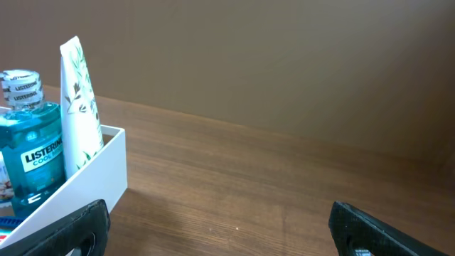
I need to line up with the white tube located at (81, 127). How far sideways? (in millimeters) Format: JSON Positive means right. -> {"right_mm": -160}
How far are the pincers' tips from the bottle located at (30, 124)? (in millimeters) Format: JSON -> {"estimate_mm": 244}
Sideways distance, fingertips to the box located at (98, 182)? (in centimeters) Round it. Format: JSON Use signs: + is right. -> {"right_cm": -15}
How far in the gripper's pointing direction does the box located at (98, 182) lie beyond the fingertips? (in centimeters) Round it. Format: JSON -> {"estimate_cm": 14}
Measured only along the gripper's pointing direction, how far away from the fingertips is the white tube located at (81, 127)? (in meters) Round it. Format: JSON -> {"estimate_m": 0.16}
